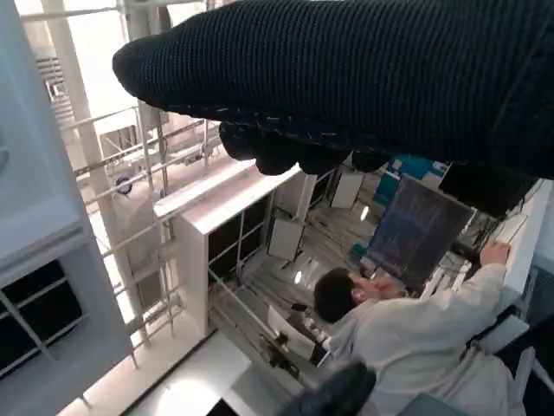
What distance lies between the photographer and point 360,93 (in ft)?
0.208

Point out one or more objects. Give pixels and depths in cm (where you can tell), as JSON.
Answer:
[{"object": "glove", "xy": [363, 79], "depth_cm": 6.3}, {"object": "person", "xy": [407, 329]}]

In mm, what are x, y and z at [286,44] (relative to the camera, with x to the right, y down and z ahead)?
(2, -31, 66)

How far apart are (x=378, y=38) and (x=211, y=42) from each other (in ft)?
0.115

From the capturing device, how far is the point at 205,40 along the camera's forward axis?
7.5 cm

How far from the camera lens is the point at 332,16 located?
6.4 centimetres

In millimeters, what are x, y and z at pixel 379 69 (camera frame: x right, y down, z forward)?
(18, -24, 61)

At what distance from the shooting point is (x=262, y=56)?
0.069 metres

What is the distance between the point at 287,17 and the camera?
2.63 inches

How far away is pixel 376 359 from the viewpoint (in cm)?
100.9

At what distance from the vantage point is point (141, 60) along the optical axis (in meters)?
0.083

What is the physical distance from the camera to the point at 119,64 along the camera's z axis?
8.7 centimetres
